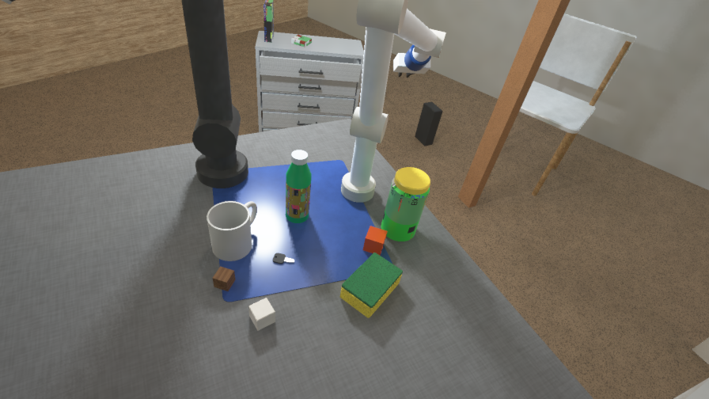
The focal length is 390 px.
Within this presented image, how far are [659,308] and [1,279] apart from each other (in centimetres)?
231.0

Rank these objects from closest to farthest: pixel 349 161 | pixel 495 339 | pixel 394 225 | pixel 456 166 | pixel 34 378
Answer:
pixel 34 378, pixel 495 339, pixel 394 225, pixel 349 161, pixel 456 166

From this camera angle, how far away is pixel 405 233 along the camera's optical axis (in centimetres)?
78.6

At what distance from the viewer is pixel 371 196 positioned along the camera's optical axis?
88.4 cm

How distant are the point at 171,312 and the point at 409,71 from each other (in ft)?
2.82

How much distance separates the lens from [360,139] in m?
0.79

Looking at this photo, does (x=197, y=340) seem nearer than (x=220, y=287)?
Yes

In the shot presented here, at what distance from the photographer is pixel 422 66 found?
103.7 centimetres

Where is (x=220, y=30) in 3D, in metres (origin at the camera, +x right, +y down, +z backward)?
(-0.229, -0.288, -0.666)

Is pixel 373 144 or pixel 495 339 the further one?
pixel 373 144

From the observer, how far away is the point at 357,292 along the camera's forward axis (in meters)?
0.66

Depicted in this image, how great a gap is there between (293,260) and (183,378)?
0.847 feet

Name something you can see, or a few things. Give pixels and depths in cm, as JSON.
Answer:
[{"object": "key", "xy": [282, 259], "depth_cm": 73.1}, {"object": "cube", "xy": [262, 313], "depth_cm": 61.4}, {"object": "bottle", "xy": [297, 188], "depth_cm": 74.4}]

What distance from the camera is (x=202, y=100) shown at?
736mm

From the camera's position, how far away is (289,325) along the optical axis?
0.64 meters

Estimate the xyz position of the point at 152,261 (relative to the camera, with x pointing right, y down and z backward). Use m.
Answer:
(-0.360, 0.111, -0.697)

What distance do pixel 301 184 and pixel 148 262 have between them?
0.30m

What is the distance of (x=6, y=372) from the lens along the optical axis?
1.756ft
